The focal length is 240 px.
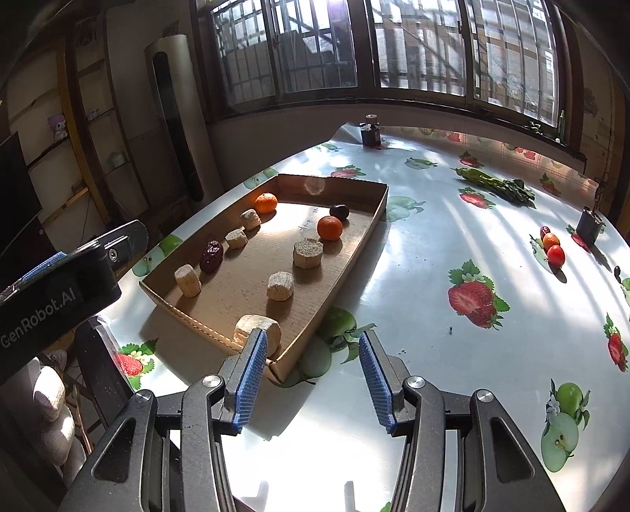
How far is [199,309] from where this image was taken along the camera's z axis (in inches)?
9.54

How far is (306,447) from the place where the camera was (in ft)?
0.450

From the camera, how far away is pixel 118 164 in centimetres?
126.7

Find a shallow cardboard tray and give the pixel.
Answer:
[338,275]

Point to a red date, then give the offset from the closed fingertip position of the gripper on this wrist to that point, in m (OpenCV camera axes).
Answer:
[212, 256], offset (-0.122, -0.056, 0.149)

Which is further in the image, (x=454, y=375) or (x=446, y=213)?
(x=446, y=213)

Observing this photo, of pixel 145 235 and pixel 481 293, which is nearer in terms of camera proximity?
pixel 145 235

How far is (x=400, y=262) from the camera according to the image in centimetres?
26.3

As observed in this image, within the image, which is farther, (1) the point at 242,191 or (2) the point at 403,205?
(1) the point at 242,191

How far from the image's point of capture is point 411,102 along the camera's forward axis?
3.211 feet

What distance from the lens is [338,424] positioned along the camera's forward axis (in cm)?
14.7

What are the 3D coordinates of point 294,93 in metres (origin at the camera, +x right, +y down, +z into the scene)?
(-0.118, -1.269, 1.371)

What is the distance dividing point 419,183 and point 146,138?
77.08 inches

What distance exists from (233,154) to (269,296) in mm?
1970

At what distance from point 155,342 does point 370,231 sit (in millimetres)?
277

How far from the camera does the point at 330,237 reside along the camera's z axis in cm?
28.9

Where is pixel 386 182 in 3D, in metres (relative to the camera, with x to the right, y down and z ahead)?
(0.143, -0.172, 0.424)

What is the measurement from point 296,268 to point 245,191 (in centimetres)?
23.8

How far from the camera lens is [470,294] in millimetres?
213
